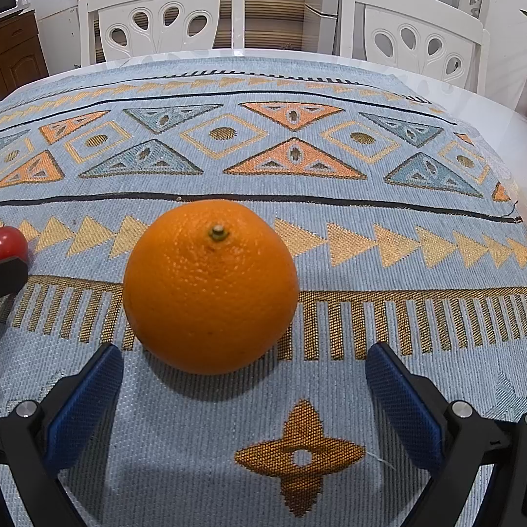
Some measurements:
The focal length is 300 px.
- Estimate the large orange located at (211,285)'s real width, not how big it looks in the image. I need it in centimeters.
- 5.2 cm
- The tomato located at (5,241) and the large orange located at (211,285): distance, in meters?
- 0.122 m
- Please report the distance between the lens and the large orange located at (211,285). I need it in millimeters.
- 76 mm
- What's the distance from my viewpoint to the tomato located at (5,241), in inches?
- 4.7 in
